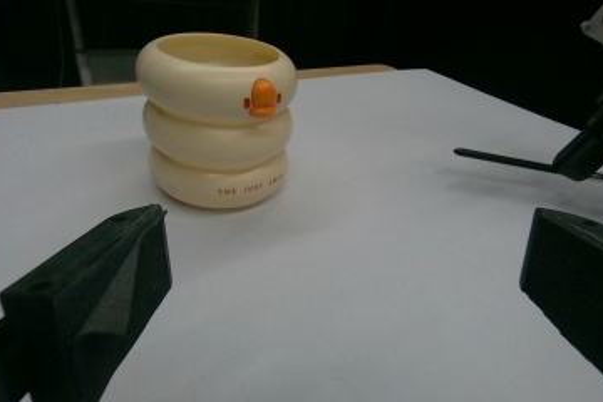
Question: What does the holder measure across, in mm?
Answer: 98

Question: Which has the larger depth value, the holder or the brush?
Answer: brush

